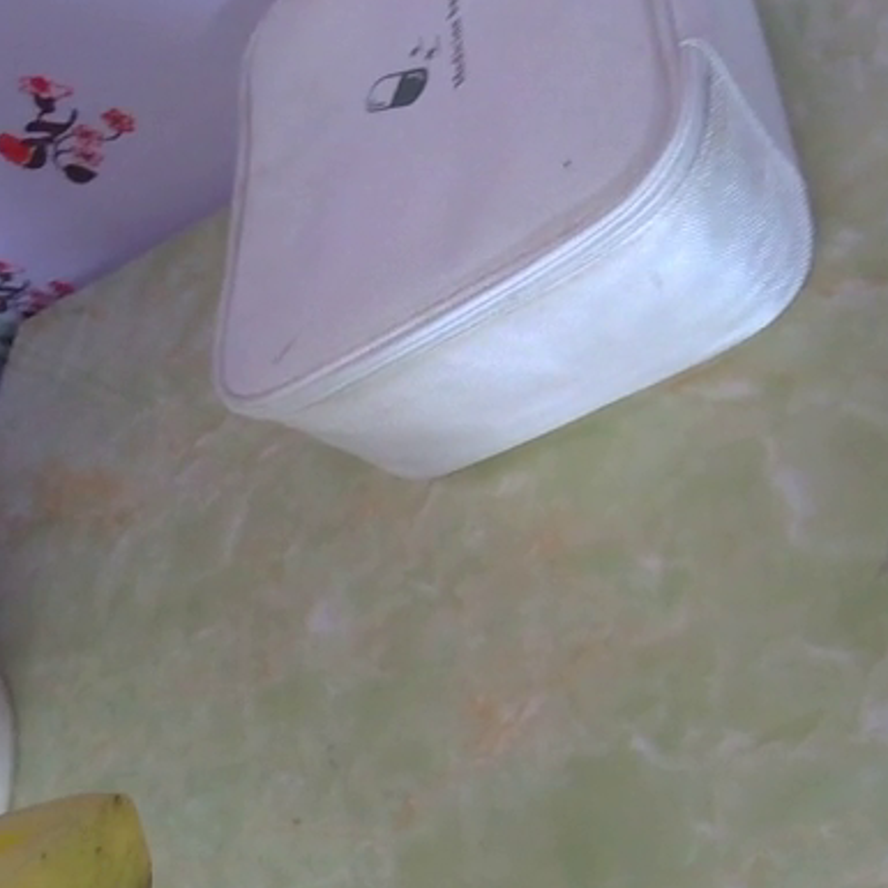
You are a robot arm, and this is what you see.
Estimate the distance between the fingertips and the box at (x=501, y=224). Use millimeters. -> Distance is 230 mm.
